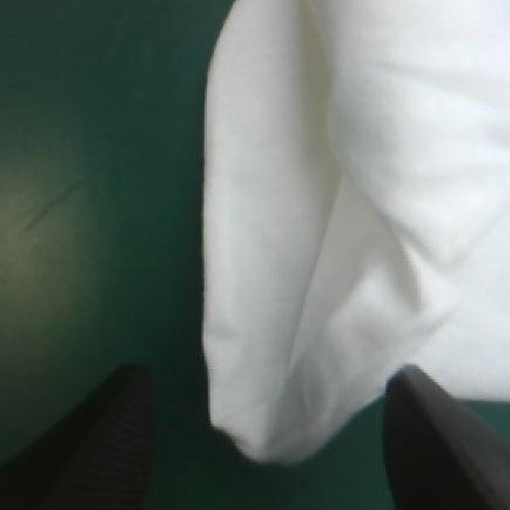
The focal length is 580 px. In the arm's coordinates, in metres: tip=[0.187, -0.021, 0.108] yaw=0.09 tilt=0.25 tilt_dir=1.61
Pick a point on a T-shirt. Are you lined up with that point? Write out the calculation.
T-shirt: pixel (425, 176)
Spot straight below the gripper: (274, 405)
Offset right in the image ≈ 0.026 m
Offset up in the image ≈ 0.046 m
Image right, in the arm's axes = (cos(yaw), sin(yaw)) = (cos(0.09), sin(0.09)) = (0.996, 0.090)
Image up, in the arm's axes = (-sin(yaw), cos(yaw)) = (-0.090, 0.996)
Move = offset right × image right + offset up × image up = 0.026 × (0.996, 0.090) + 0.046 × (-0.090, 0.996) = (0.022, 0.048) m
New position = tip + move = (0.187, -0.021) + (0.022, 0.048) = (0.209, 0.027) m
Length of the move = √(0.022² + 0.048²) = 0.053 m
Lined up (within 0.02 m)? 0.053 ≥ 0.02, so no
